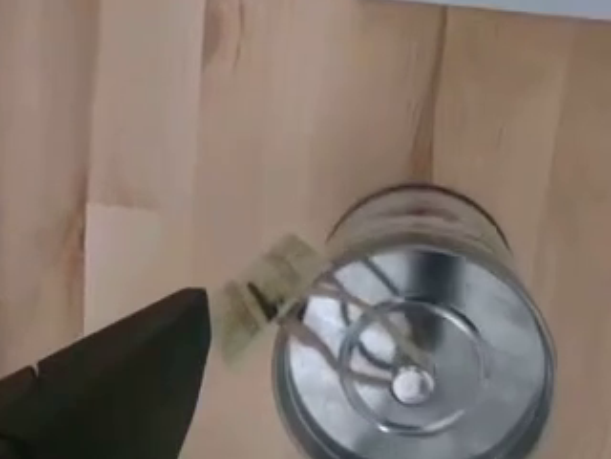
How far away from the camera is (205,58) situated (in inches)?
9.73

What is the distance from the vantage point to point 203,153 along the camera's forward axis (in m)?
0.256

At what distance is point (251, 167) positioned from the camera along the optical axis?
253mm

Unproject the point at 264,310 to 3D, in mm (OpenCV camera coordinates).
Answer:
(-10, 21, 161)

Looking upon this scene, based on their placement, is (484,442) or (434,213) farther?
(434,213)

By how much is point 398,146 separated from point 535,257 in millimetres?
70

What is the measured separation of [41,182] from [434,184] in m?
0.165

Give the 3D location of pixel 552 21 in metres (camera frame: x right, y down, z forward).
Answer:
(0.092, -0.077, 0.218)

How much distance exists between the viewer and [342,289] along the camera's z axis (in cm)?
16.6

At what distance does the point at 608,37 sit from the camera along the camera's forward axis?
0.707 feet

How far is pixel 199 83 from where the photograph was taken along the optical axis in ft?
0.819

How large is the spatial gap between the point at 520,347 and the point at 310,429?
2.40 inches

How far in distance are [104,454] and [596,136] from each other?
20.9 cm

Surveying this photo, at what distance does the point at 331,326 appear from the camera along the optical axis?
167 mm

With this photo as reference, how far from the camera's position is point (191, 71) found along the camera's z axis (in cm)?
24.9

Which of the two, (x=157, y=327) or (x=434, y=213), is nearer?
(x=157, y=327)

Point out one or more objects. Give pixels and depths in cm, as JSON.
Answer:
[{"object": "candle tin", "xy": [411, 364], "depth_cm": 16.6}]

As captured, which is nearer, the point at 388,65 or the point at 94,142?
the point at 388,65
